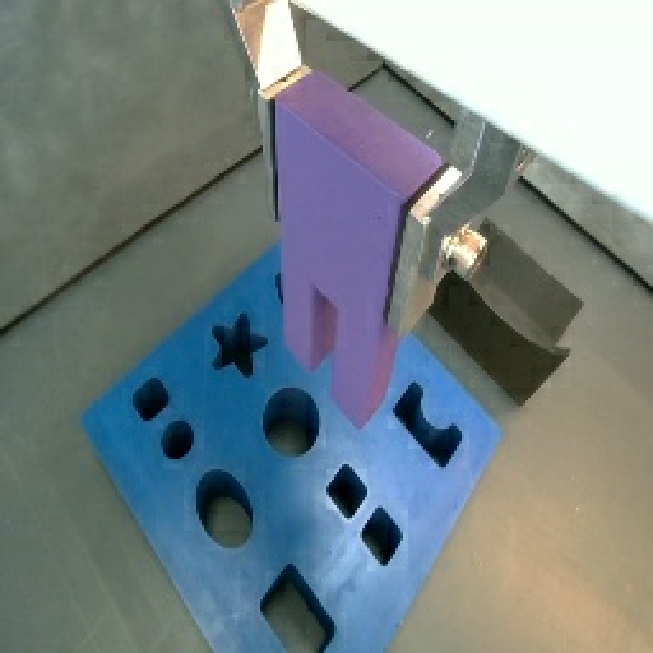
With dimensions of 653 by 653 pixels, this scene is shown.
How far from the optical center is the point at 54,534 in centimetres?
29.7

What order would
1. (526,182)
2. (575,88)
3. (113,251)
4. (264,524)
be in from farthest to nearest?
(526,182) > (113,251) > (264,524) > (575,88)

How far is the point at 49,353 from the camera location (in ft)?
1.17

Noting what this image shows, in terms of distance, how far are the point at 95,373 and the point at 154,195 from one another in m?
0.16

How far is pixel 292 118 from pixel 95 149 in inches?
13.44

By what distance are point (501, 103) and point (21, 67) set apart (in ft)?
1.41

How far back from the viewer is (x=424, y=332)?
414mm

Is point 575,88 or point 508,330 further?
point 508,330

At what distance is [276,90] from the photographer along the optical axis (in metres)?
0.14

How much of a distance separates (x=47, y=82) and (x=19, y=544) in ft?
0.97

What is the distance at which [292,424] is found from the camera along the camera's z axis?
35.1cm

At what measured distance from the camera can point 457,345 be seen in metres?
0.41

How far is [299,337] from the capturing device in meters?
0.19

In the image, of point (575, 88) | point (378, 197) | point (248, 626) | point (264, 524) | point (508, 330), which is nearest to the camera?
point (575, 88)

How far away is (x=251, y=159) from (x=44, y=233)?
231 mm

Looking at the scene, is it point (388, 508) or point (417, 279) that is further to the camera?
point (388, 508)

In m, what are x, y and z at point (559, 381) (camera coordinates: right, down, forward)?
(0.248, 0.040, 0.408)

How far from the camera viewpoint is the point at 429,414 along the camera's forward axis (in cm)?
32.0

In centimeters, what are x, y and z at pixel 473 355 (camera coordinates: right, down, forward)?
(15.7, 2.0, 40.6)

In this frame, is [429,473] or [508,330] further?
[508,330]

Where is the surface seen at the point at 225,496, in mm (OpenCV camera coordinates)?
(-75, 101, 322)

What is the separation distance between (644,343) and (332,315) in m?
0.44

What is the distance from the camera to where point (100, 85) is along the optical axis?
38.5 centimetres
